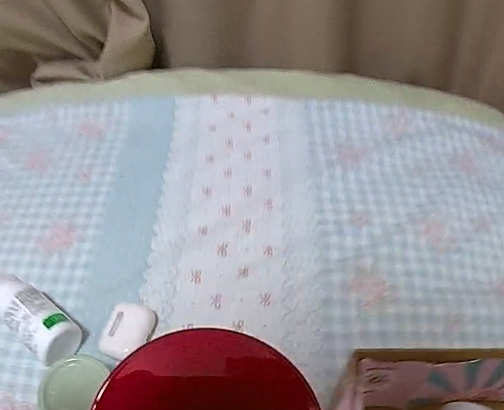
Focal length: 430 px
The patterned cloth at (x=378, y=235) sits 435 mm from the camera.
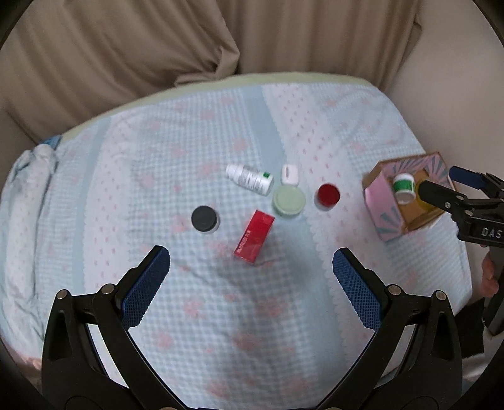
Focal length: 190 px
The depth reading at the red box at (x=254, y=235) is 355 mm.
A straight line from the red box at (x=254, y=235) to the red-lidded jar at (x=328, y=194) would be 178 mm long.
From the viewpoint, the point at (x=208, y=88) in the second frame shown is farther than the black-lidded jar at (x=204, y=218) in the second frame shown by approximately 224 mm.
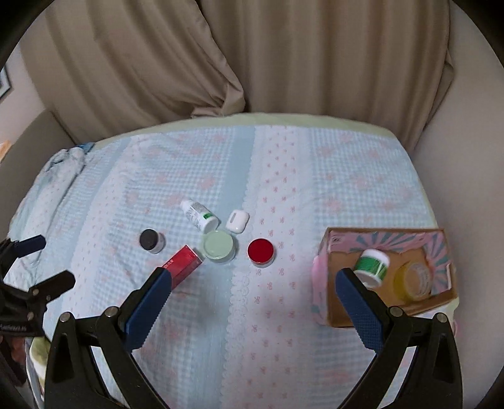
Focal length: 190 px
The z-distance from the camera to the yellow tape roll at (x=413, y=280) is 296 mm.
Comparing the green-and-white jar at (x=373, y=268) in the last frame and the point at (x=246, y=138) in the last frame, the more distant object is the point at (x=246, y=138) in the last frame.
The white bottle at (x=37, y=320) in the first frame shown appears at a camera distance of 327 mm.
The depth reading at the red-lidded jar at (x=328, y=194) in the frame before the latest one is 390 mm.
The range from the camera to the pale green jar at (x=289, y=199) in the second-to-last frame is 386 mm.
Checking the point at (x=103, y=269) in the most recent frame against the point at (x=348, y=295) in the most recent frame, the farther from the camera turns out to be the point at (x=103, y=269) in the most recent frame.
